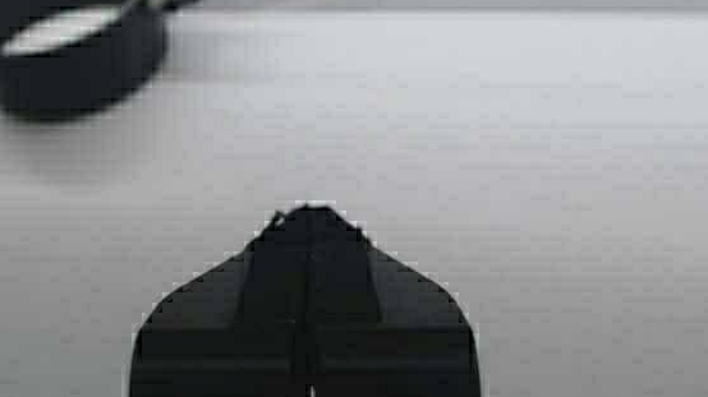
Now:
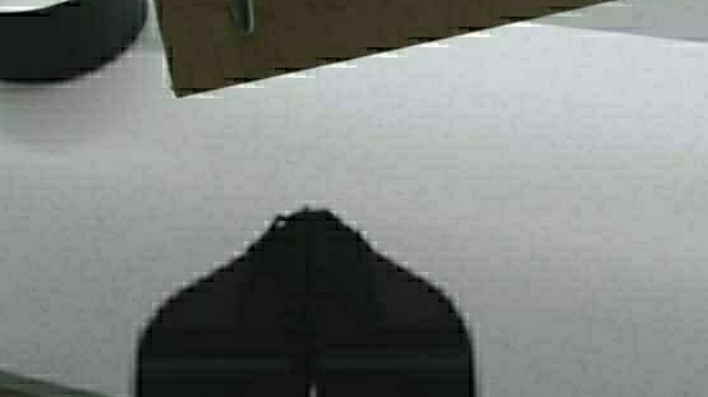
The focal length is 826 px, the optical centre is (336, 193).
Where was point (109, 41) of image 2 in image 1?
[129, 72]
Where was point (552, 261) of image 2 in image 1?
[601, 256]
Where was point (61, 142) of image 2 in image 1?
[86, 176]
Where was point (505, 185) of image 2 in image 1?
[545, 181]
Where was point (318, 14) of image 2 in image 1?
moved
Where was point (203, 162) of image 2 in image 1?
[228, 184]
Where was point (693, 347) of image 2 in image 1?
out of view
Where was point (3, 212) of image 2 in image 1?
[28, 250]
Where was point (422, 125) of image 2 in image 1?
[453, 127]
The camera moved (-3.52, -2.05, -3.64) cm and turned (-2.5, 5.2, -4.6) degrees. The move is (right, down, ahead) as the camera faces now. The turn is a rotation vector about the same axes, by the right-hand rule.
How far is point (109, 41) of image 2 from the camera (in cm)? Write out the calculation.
In image 1: (129, 72)
Lens distortion: small
With the camera's turn undone = (129, 72) rotated by (2.5, -5.2, 4.6) degrees = (58, 11)
Shift in x = 58 − 109 = -51 px
Pixels from centre = 58 − 336 = -278 px
Depth = (focal length × move right − pixels from centre × move ahead) / shift = (826 × (-3.52) − (-278) × (-3.64)) / (-51) = (-2907.52 − 1011.92) / (-51) = -3919.44 / (-51) = 76.9 cm
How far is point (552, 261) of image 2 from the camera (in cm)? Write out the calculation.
In image 1: (601, 256)
Lens distortion: small
With the camera's turn undone = (601, 256) rotated by (2.5, -5.2, 4.6) degrees = (516, 236)
Shift in x = 516 − 552 = -36 px
Pixels from centre = 516 − 336 = 180 px
Depth = (focal length × move right − pixels from centre × move ahead) / shift = (826 × (-3.52) − 180 × (-3.64)) / (-36) = (-2907.52 − (-655.2)) / (-36) = -2252.32 / (-36) = 62.6 cm
